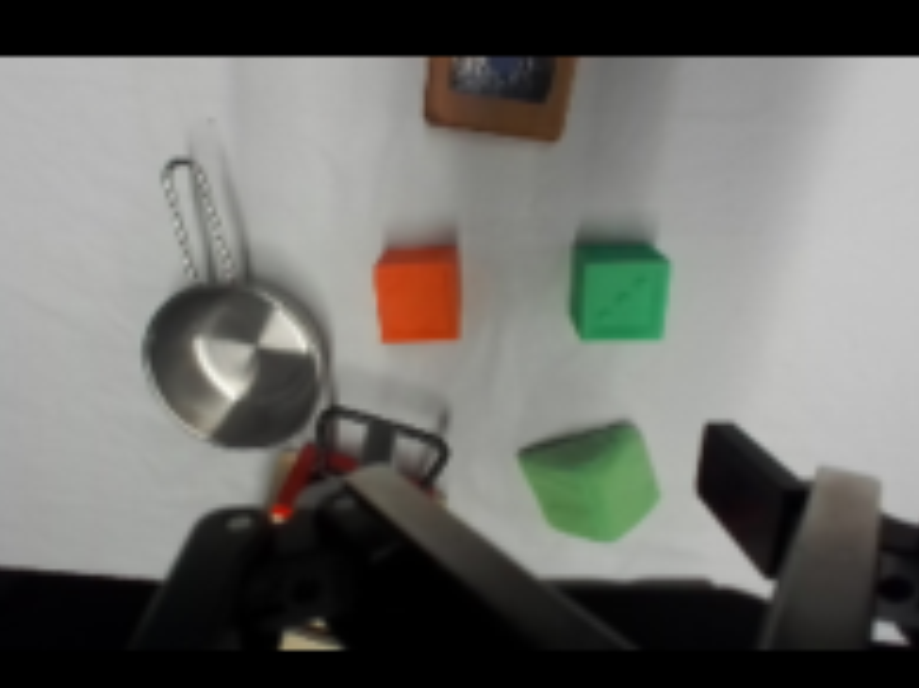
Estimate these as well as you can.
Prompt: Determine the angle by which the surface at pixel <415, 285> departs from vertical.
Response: 88°

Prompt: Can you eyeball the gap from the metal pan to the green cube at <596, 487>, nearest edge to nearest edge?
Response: 173 millimetres

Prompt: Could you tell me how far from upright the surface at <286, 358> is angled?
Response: 86°

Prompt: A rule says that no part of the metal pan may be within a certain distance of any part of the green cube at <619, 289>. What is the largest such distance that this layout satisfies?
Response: 181 millimetres

